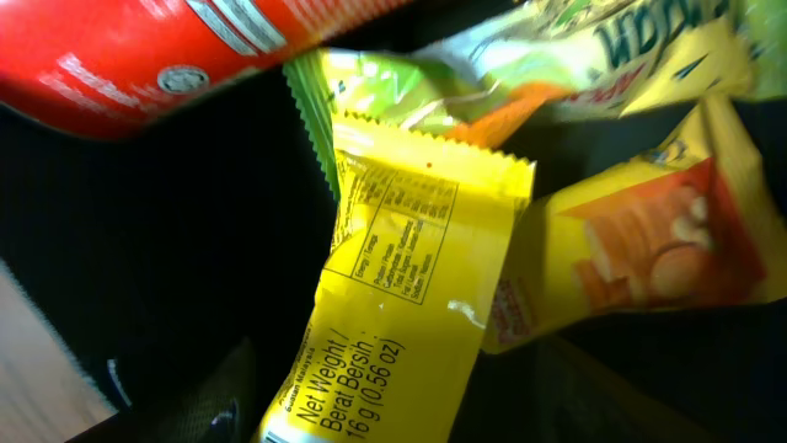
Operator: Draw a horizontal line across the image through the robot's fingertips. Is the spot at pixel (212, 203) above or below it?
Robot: above
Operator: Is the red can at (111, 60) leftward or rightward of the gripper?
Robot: left
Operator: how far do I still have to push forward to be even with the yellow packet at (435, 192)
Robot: 0.8 inches
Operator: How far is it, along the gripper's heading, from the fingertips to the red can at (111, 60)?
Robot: 0.5 inches
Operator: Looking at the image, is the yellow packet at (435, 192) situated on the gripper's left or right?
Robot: right
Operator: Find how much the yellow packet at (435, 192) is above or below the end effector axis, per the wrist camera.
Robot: up by 1.4 inches
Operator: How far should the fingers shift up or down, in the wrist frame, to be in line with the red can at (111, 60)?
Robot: up by 2.6 inches
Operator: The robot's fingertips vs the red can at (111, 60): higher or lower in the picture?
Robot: lower
